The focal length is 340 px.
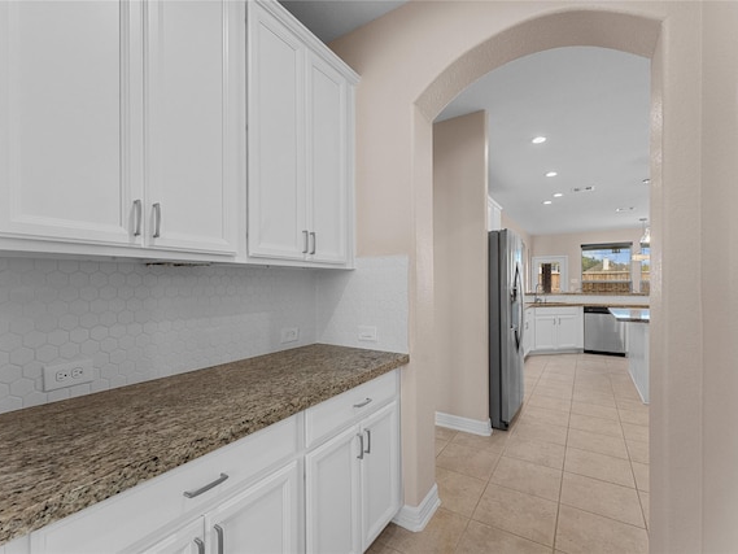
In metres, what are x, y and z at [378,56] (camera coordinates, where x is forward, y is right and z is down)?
(1.98, 0.05, -1.26)

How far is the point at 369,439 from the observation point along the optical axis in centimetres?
154

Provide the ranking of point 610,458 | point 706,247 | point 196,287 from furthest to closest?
point 610,458 > point 196,287 > point 706,247

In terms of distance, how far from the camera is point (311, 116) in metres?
1.72

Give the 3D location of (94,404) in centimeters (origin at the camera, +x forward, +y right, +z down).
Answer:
(113, -89, 41)

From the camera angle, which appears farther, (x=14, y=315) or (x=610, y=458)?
(x=610, y=458)

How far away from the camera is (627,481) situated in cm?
218

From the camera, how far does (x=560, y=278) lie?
32.3 ft

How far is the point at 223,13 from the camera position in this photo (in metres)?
1.33

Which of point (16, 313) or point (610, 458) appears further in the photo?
point (610, 458)

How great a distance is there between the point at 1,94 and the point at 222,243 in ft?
2.15

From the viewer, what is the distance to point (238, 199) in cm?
139

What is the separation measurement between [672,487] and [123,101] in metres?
2.25

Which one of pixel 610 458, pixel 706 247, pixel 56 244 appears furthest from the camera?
pixel 610 458

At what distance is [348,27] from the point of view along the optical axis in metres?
2.06

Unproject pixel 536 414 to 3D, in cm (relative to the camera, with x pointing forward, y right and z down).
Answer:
(332, 163, 134)

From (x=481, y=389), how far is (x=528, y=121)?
8.07ft

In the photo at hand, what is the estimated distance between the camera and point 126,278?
1.34m

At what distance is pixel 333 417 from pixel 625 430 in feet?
9.68

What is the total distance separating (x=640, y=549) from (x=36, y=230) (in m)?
2.68

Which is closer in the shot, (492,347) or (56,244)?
(56,244)

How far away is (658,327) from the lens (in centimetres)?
129

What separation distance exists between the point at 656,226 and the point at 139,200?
6.06ft
